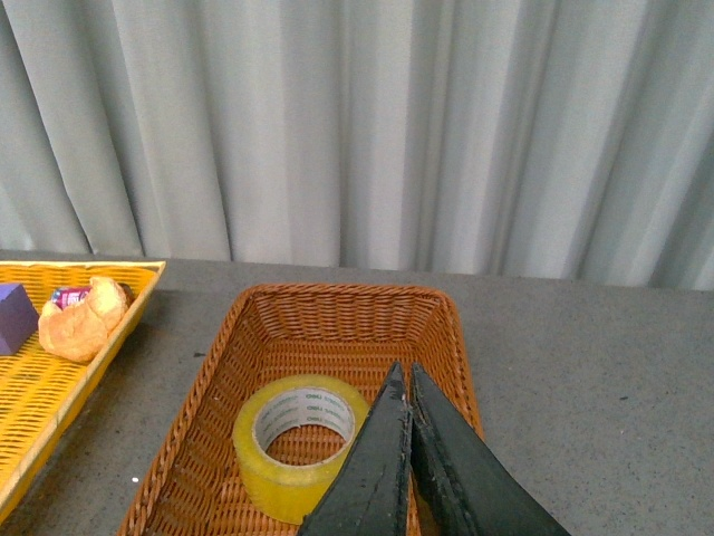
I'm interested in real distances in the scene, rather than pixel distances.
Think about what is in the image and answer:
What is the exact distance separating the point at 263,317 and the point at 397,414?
0.448 metres

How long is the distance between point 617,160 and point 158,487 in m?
0.665

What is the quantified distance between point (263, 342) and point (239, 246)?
23.6 centimetres

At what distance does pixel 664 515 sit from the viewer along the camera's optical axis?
1.166 feet

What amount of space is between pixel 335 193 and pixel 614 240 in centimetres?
42.1

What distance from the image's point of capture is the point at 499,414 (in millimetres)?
442

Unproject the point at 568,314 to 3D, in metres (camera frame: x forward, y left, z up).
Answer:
(0.594, -0.283, -0.055)

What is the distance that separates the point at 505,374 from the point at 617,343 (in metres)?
0.164

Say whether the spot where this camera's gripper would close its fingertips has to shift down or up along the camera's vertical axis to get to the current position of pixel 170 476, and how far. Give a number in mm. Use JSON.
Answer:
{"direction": "down", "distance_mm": 123}

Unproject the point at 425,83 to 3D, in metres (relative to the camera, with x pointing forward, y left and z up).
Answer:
(0.566, -0.087, 0.244)

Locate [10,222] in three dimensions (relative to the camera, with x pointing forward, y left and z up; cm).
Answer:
(68.4, 54.0, 7.9)

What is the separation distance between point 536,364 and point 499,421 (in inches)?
4.17

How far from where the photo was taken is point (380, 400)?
8.4cm

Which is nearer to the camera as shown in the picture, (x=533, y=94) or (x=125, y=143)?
(x=533, y=94)

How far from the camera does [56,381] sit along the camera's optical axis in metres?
0.466

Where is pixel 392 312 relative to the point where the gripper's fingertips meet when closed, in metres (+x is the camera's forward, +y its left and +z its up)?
(0.414, -0.032, -0.022)

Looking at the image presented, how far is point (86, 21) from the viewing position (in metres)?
0.542

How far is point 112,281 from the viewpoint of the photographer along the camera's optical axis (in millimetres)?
501

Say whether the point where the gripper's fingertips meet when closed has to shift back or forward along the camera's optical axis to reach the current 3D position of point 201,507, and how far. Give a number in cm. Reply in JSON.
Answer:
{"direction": "forward", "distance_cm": 23.6}

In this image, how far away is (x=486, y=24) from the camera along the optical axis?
51.9 cm

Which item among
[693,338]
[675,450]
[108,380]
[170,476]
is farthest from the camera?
[693,338]

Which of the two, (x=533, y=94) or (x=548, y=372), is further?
(x=533, y=94)

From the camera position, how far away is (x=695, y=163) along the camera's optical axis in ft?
1.844

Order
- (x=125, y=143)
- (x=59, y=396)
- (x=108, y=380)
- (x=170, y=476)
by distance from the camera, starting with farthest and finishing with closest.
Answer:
(x=125, y=143) → (x=108, y=380) → (x=59, y=396) → (x=170, y=476)

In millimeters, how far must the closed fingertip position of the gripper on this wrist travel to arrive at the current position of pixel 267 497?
272

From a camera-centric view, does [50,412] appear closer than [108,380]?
Yes

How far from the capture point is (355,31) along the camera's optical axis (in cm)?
53.9
